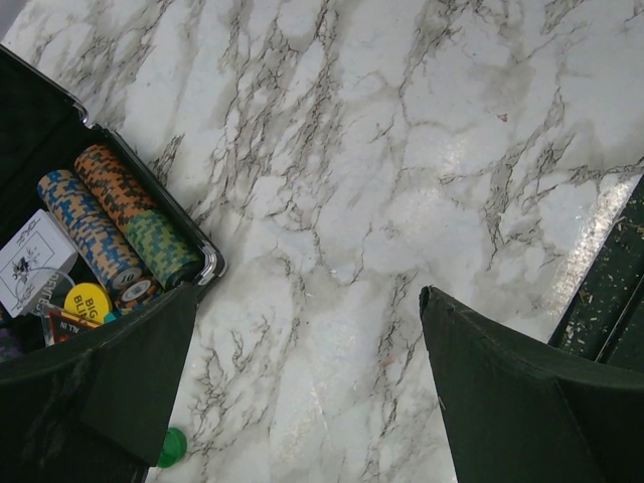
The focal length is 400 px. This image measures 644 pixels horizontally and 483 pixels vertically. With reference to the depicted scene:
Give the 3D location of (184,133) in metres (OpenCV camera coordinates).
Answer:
(-0.143, -0.116, 0.401)

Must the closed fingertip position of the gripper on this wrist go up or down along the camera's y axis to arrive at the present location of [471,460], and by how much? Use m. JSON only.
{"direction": "down", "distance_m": 0.036}

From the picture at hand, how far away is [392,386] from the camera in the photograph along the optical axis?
1.002 feet

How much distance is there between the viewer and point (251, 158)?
0.375 m

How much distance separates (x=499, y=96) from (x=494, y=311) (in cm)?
17.8

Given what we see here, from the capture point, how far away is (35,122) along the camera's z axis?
0.373 metres

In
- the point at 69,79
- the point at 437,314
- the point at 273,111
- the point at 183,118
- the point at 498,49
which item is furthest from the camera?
the point at 69,79

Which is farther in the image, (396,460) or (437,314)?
(396,460)

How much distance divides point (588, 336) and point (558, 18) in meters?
0.260

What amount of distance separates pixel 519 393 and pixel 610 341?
271 mm

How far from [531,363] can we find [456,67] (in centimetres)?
32.7

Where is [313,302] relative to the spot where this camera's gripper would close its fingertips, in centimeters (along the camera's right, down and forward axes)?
(-0.3, 2.9, 18.5)

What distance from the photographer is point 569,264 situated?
0.951 ft

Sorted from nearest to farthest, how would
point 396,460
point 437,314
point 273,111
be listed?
point 437,314 → point 396,460 → point 273,111

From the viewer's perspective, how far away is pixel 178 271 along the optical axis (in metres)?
0.322

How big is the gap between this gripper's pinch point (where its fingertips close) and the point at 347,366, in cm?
18.7

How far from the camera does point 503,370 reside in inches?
3.22

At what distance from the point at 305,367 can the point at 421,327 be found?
3.94 inches

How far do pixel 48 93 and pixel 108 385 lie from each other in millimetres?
384

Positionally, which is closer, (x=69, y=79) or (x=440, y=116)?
(x=440, y=116)

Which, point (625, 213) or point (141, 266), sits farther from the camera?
point (141, 266)

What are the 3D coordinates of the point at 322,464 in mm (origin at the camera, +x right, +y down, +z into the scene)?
(-2, 172, 308)

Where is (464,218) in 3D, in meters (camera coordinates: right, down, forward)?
(0.112, -0.022, 0.315)

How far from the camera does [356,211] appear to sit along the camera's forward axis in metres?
0.339

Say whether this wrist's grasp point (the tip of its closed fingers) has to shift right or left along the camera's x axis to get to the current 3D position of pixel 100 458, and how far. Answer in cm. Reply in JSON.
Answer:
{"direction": "left", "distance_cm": 4.4}

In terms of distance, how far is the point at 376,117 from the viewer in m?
0.351

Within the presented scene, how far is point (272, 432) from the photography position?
0.323 m
